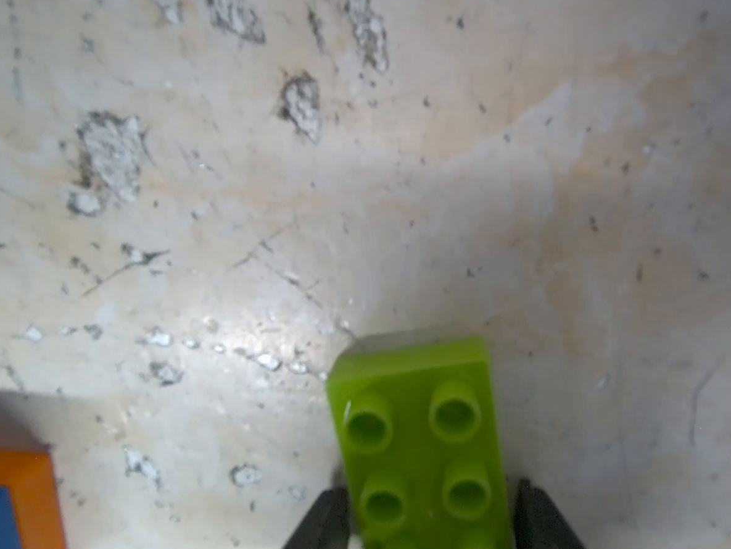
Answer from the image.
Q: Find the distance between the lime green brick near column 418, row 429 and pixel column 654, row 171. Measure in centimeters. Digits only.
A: 6.0
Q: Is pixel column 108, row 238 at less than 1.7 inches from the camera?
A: no
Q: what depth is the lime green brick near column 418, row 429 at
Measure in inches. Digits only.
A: 3.0
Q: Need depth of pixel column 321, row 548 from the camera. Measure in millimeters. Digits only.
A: 81
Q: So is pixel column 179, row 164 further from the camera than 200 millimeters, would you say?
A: no
